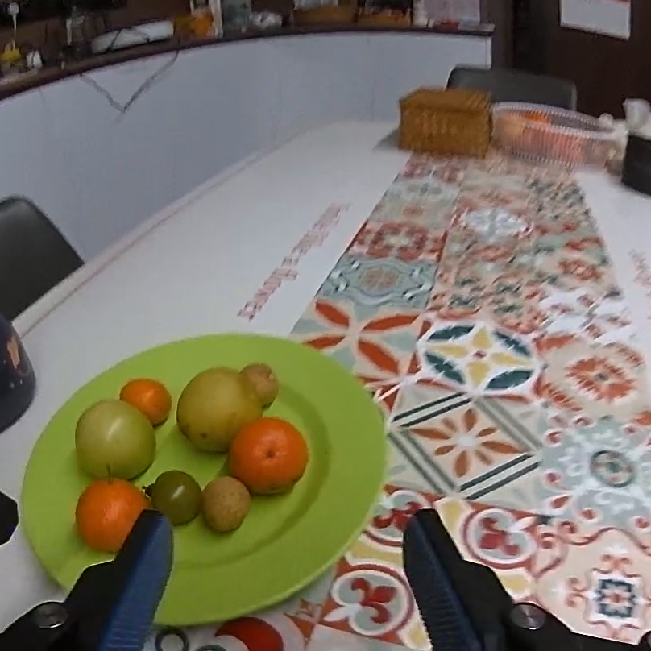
the orange at (269,450) est. width (centimeters) = 4.0
closer: the plate at (291,537) or the basket at (439,119) = plate
the orange at (269,450) distance to camera (centimeters) = 25.4
spatial distance the plate at (291,537) to the basket at (439,119) (centimeters) = 77.8
